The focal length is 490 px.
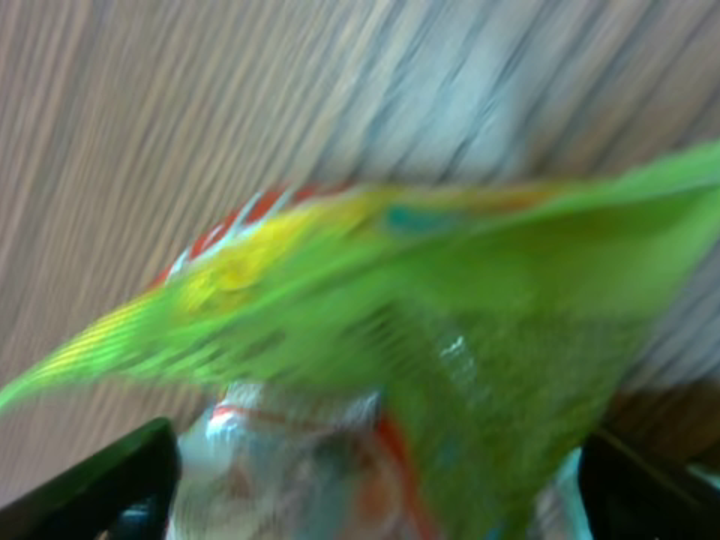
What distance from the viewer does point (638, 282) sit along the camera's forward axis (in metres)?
0.10

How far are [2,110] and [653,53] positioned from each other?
0.669ft

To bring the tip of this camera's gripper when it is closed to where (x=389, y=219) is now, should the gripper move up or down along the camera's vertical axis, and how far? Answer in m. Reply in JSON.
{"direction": "up", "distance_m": 0.046}

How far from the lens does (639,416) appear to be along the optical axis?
12.1 cm

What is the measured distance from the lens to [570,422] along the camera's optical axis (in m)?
0.11

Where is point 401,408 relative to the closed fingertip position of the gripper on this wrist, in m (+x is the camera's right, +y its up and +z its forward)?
(0.007, 0.000, 0.026)

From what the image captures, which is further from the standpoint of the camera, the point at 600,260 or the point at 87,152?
the point at 87,152

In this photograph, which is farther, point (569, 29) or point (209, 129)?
point (209, 129)

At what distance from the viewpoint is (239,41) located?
137 millimetres

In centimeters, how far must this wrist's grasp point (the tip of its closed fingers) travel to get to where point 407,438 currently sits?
2.9

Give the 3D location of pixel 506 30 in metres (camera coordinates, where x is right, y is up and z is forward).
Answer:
(0.034, 0.056, 0.113)

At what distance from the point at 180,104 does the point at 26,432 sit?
0.536 feet

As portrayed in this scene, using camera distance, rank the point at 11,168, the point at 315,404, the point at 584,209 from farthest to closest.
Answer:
the point at 11,168 → the point at 315,404 → the point at 584,209

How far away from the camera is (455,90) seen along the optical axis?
4.71 inches

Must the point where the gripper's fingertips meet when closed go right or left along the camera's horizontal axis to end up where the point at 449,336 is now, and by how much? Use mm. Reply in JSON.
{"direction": "right", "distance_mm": 18}

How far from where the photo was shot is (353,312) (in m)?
0.12

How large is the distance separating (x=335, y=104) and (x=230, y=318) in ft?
0.21

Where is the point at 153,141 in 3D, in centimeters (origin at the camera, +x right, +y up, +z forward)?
(-6.5, 4.1, 15.5)

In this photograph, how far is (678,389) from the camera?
0.12 metres

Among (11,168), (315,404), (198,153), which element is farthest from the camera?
(11,168)

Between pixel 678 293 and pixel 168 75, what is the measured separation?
151 mm

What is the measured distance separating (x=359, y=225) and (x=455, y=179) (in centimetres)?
2.9

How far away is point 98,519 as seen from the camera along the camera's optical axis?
0.07 metres

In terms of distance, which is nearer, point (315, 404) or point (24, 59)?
point (315, 404)

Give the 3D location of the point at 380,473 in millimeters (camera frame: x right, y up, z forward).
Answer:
(5, -52, 124)

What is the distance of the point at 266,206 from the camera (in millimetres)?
146
